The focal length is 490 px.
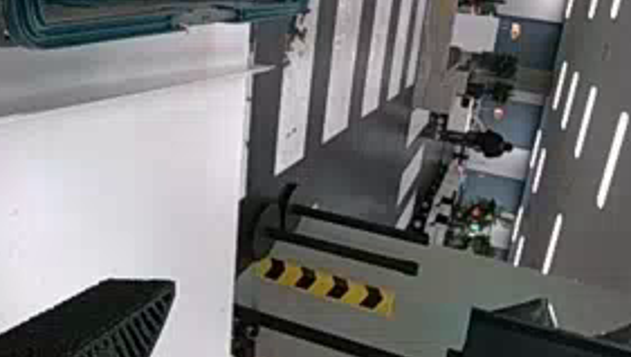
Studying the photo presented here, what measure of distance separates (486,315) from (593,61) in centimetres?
822.7

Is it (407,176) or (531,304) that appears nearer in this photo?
(531,304)

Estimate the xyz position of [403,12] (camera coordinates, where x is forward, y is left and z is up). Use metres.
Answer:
(4.882, -0.912, 1.730)

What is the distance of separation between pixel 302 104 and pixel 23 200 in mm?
2576

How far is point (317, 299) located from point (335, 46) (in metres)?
1.652

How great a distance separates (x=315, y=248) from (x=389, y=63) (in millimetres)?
2778

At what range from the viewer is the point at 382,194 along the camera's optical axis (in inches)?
236.25

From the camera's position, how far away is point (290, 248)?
9.824 ft

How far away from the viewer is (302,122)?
302.1 centimetres

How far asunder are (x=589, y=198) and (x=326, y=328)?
5.582 metres

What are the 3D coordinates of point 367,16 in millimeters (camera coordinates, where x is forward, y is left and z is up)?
(3760, -413, 1287)

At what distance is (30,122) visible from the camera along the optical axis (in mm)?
406

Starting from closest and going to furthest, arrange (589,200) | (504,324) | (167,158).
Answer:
(167,158), (504,324), (589,200)

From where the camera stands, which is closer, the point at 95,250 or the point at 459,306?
the point at 95,250

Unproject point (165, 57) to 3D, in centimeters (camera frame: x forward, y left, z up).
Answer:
(52.6, 15.9, 13.0)

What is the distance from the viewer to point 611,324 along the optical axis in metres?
2.560

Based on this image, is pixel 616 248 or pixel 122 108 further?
pixel 616 248

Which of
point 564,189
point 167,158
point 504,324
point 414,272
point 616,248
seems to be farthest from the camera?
point 564,189

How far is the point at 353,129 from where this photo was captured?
413.6 centimetres

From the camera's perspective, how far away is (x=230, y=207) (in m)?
0.748

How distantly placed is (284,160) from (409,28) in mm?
3217

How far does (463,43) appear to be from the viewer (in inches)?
331.21

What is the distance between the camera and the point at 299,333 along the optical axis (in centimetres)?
188.4
